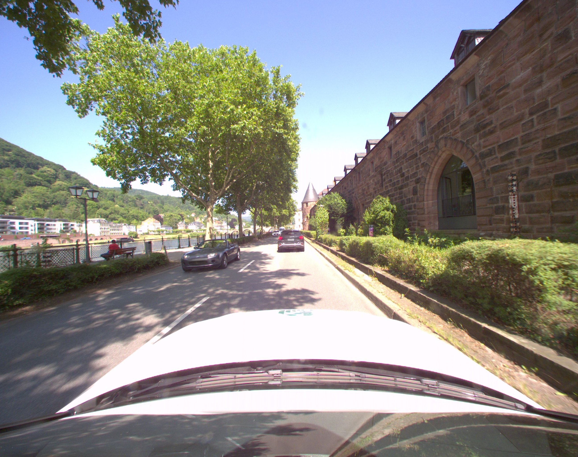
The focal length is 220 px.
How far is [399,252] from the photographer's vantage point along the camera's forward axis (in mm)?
5065

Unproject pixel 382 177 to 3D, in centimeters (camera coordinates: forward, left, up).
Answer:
(2062, -849, 468)

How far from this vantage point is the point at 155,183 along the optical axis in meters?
26.6

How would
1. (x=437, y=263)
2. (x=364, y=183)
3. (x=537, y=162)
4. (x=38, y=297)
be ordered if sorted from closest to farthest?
(x=437, y=263)
(x=38, y=297)
(x=537, y=162)
(x=364, y=183)

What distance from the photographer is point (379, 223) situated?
1569 cm

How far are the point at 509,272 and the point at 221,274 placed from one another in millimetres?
7229

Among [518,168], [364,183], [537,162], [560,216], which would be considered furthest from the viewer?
[364,183]

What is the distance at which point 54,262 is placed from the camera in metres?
9.32

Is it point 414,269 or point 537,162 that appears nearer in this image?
point 414,269

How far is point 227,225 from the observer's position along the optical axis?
1282 inches

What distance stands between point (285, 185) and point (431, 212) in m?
24.9

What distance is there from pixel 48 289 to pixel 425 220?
17214 millimetres

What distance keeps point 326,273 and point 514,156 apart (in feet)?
28.6

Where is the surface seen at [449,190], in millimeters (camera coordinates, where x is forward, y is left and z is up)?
(14226, -10295, 2415)

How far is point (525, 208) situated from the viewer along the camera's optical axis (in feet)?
26.7

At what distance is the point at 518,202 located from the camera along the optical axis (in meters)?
8.35

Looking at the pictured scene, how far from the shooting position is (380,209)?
15324 mm

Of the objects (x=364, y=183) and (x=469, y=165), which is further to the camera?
(x=364, y=183)

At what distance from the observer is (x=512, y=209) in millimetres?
8490

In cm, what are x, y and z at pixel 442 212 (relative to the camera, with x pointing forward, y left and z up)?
(1341, -930, 91)

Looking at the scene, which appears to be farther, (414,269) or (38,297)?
(38,297)

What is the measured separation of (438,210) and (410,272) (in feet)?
37.5

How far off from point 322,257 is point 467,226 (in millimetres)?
7919
